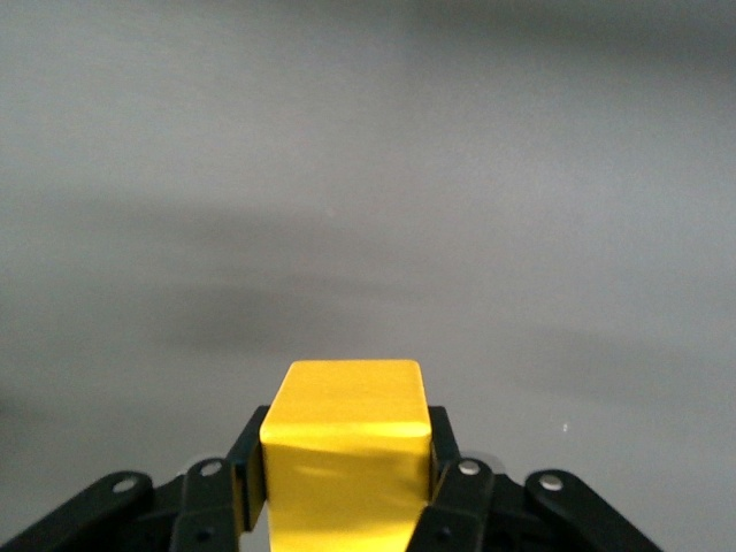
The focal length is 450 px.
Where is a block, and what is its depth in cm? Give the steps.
Location: (345, 443)
Opposite edges: (262, 455), (431, 455)
Span in pixels = 431 - 262 = 169 px
Real span: about 4.9 cm
Distance = focal length * real span / span in pixels = 450 * 4.9 / 169 = 13.0 cm
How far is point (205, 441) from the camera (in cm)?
43.7
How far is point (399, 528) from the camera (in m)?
0.131
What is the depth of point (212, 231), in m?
0.377
